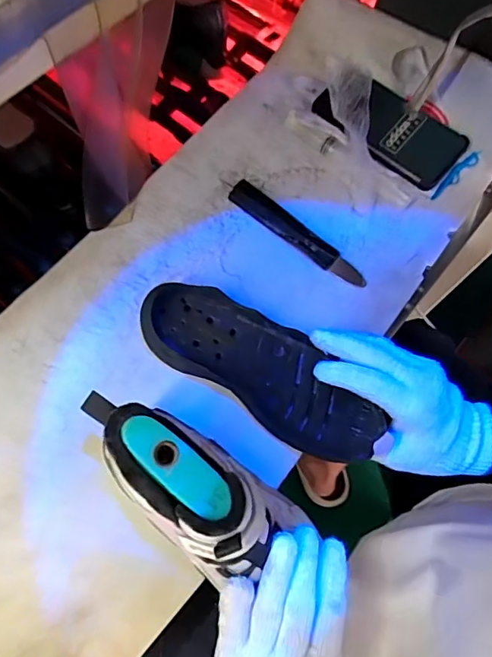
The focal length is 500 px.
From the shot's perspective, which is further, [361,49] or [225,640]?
[361,49]

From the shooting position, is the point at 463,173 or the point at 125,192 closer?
the point at 125,192

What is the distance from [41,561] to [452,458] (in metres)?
0.358

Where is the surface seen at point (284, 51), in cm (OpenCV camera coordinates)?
(4.5, -34.1, 62.4)

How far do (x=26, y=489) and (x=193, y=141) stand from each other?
40.1 cm

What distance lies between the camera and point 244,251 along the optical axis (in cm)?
53.0

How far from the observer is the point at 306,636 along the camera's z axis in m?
0.358

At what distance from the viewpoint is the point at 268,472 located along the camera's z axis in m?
0.448

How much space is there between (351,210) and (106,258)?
266 mm

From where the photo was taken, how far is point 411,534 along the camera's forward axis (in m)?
0.399

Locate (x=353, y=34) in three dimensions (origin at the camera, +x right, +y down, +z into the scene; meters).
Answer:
(0.124, -0.345, 0.601)

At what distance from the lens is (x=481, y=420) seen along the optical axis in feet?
1.541

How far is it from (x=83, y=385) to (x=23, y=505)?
0.370 ft

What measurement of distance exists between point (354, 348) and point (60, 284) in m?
0.289

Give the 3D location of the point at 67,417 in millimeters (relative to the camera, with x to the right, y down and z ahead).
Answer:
(-162, 80, 443)

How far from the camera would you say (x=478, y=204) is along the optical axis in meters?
0.603

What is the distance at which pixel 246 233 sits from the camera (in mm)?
536

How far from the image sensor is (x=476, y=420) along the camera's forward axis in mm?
466

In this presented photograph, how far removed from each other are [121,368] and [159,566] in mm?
174

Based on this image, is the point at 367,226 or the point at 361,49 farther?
the point at 361,49

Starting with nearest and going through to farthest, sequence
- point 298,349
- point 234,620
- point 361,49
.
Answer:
point 234,620, point 298,349, point 361,49

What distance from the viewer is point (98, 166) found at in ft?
1.551

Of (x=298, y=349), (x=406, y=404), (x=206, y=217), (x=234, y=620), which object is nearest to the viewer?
(x=234, y=620)
